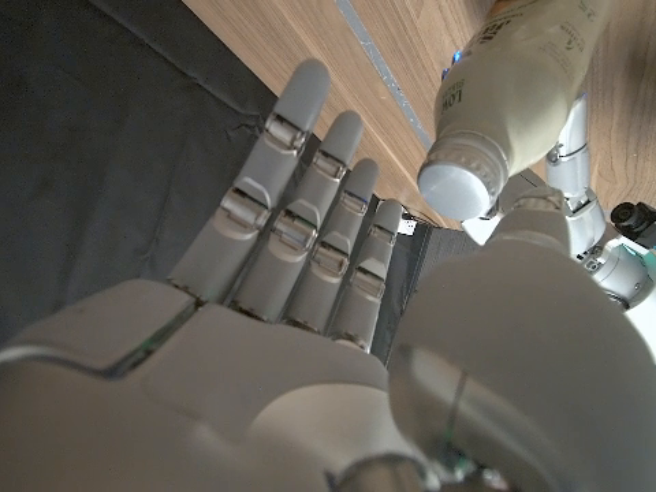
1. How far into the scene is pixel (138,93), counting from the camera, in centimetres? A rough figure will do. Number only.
46
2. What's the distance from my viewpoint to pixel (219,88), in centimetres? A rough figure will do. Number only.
53
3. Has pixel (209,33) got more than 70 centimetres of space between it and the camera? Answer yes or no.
no
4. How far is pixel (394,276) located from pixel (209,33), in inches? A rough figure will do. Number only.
31
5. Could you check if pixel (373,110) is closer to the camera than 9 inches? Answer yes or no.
no
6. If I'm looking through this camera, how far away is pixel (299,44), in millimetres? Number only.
476
